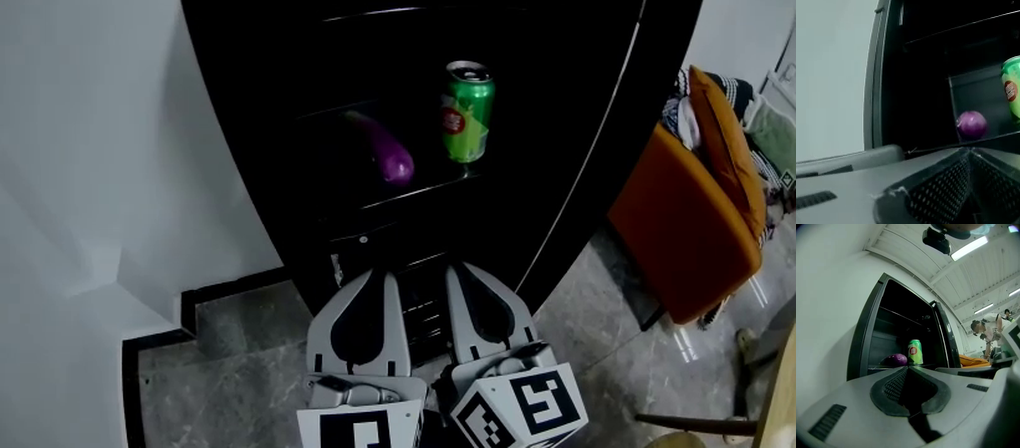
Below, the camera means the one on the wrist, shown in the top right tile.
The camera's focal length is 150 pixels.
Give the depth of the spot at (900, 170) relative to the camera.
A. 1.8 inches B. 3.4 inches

B

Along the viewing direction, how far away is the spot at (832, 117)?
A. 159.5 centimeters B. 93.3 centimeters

B

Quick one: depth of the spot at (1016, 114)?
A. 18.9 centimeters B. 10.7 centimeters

A

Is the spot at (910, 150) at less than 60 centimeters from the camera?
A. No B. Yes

B

